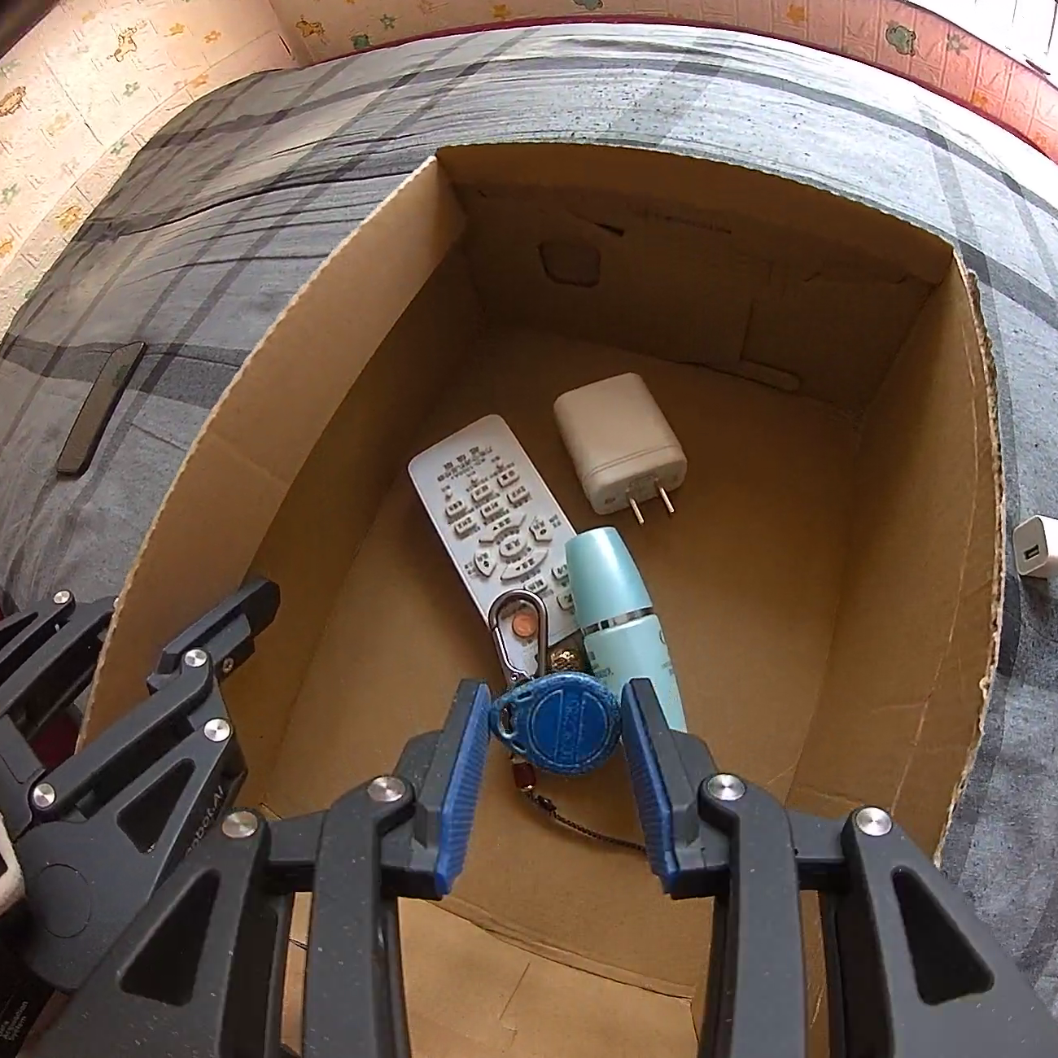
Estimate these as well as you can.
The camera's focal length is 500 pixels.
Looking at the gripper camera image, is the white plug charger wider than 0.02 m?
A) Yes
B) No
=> A) Yes
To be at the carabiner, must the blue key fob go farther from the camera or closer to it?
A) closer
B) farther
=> B) farther
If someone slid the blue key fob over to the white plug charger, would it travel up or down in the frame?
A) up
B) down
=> A) up
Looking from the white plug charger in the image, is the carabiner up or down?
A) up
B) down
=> B) down
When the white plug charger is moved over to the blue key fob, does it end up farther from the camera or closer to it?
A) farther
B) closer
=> B) closer
